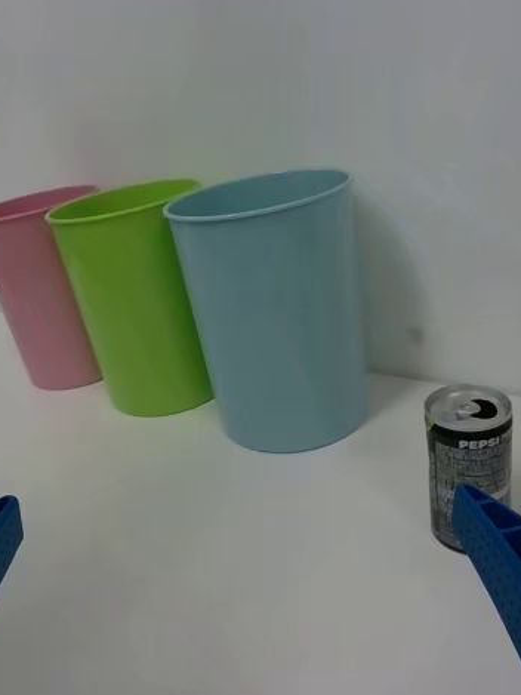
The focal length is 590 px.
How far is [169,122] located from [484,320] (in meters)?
0.390

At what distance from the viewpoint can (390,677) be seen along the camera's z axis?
323 mm

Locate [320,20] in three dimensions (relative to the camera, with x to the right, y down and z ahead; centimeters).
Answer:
(5.2, -28.3, 50.0)

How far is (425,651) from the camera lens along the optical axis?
33.3 cm

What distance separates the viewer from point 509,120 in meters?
0.454

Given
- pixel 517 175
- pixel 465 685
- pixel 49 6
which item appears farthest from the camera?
pixel 49 6

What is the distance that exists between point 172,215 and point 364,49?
216 millimetres

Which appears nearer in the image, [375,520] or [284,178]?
[375,520]

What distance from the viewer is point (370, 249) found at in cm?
56.6

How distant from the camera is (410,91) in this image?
0.484 meters

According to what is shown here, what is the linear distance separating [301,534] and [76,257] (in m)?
0.324

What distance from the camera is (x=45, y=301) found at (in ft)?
2.143

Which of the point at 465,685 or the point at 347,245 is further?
the point at 347,245

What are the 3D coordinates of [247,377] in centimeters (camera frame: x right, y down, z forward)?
(-1.1, 2.5, 49.6)

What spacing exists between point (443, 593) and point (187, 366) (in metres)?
0.330

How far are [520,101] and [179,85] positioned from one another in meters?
0.337

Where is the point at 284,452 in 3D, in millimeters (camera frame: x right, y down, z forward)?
(21, 94, 523)

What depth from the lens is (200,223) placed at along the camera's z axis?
44.3 centimetres

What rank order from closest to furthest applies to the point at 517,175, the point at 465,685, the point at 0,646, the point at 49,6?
the point at 465,685
the point at 0,646
the point at 517,175
the point at 49,6

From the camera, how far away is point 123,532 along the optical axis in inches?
18.19

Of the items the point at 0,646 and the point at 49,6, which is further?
the point at 49,6

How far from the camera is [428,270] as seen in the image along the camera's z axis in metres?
0.544

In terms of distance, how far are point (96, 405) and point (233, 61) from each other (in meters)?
0.394
